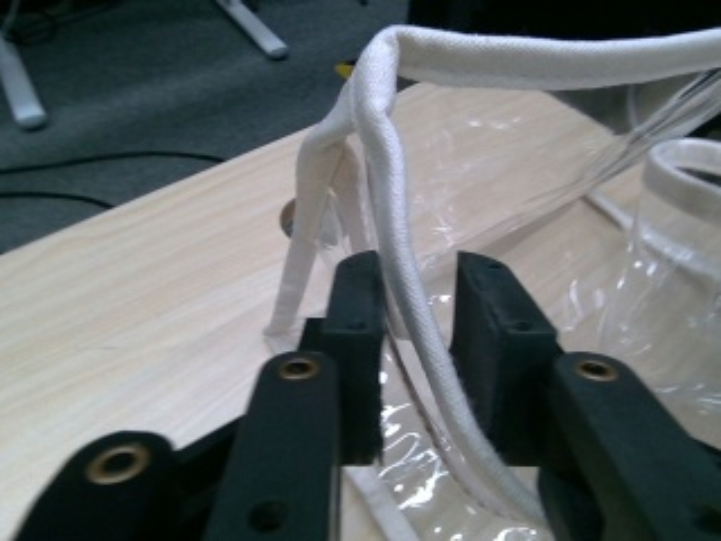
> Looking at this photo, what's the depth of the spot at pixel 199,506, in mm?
Roughly 63 millimetres
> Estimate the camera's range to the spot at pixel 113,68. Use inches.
Roughly 61.3 inches
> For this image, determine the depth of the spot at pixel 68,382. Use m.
Roughly 0.251 metres
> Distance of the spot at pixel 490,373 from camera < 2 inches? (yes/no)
No
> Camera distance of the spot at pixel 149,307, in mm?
Roughly 280 millimetres
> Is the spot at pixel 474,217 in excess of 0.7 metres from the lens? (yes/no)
No
